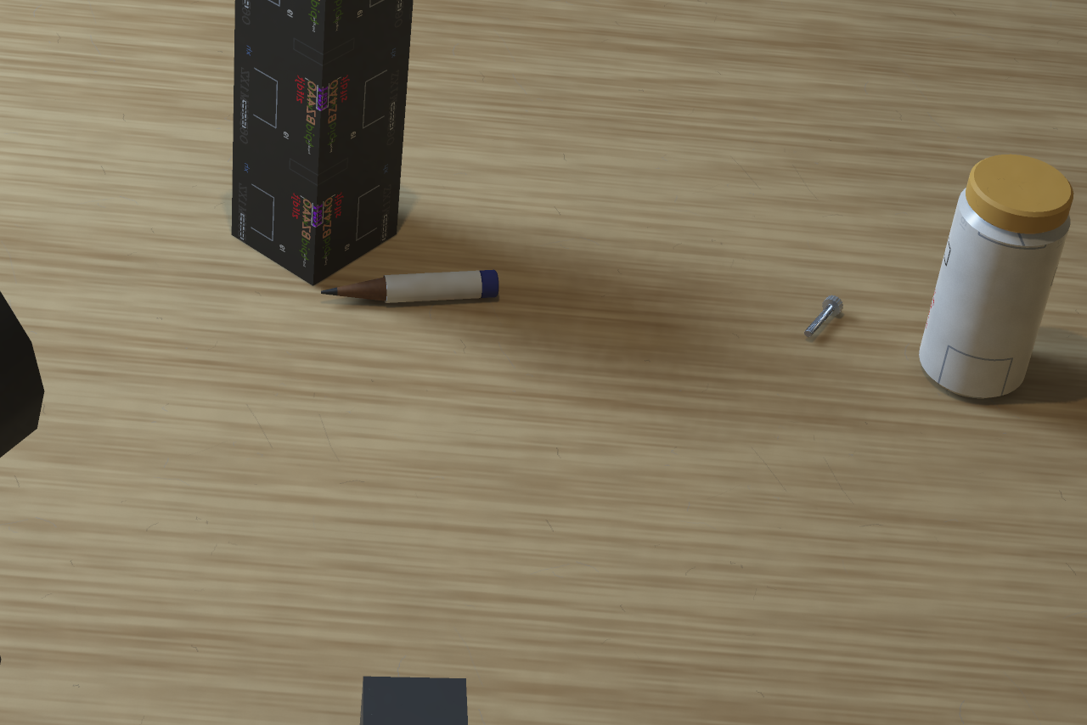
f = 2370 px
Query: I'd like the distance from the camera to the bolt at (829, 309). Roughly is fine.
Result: 5 ft
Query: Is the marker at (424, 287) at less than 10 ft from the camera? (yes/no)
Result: yes
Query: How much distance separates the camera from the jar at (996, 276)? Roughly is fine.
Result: 4 ft
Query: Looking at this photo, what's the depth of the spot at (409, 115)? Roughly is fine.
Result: 5 ft
